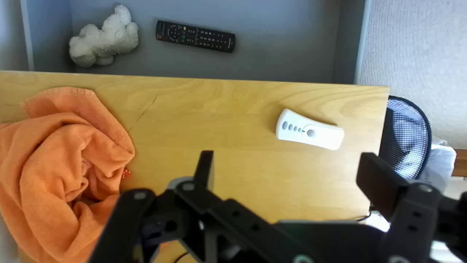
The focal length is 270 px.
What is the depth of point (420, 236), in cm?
8.1
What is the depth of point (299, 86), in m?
0.53
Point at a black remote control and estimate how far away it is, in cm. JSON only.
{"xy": [196, 36], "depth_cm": 70.4}
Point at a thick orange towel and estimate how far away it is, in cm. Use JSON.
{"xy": [47, 157], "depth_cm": 46.5}
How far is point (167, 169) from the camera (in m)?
0.58
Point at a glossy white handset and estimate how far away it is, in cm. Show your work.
Position in the image: (321, 134)
Edges: (277, 122), (340, 144)
Size in the image = √((340 - 277)² + (144 - 122)²) = 67 px
Actual size ≈ 13.8 cm
Distance = focal length · actual size / size in the image = 270 · 13.8 / 67 = 55.6 cm
